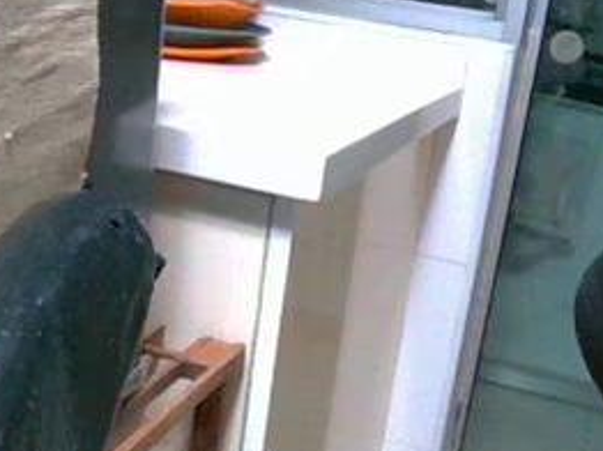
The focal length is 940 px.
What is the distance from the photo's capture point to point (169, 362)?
66.0 centimetres

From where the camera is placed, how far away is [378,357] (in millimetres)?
1006

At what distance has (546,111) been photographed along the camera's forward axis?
1.184m

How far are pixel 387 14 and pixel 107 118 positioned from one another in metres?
0.610

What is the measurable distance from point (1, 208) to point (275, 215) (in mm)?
286

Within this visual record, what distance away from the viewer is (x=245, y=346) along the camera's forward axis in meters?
0.692

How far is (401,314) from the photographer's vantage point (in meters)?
1.054

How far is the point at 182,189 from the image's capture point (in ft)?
2.200

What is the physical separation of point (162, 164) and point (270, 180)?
0.266 ft

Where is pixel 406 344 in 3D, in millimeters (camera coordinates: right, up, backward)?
(120, -136, -1079)

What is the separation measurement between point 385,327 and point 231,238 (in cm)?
37.9

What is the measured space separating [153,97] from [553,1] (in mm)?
668

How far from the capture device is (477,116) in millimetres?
1012

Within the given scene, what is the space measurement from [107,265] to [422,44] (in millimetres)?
957

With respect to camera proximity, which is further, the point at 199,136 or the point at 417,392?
the point at 417,392

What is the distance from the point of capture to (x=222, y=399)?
0.686 m

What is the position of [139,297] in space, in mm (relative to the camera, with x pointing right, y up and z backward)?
(-18, -8, -99)

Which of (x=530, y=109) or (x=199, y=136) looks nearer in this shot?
(x=199, y=136)

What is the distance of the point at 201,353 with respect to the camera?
672mm

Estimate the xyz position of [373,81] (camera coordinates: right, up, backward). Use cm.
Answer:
(7.3, 14.9, -93.8)
